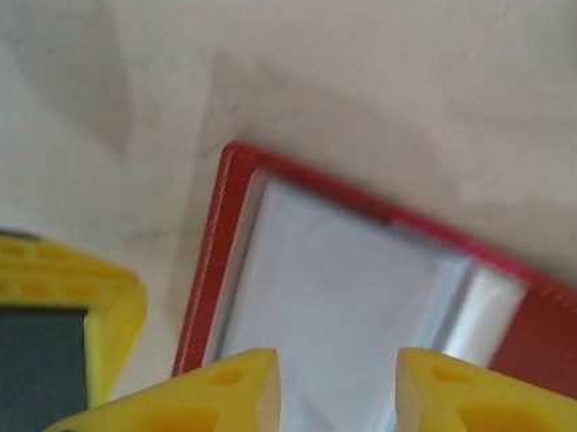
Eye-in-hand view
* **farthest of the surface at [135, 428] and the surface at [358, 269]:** surface at [358, 269]
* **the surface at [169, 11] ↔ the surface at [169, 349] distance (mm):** 131
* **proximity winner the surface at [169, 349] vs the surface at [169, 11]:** surface at [169, 11]
